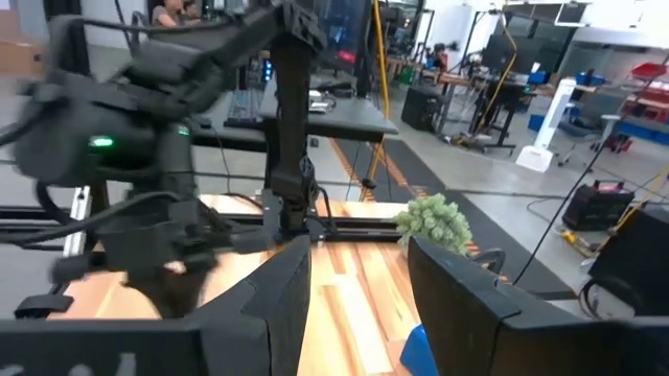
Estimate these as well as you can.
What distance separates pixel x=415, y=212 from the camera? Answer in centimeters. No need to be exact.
66 centimeters
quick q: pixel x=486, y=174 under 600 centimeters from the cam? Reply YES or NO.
YES
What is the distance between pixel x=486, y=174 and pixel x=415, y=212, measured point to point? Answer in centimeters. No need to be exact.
325 centimeters
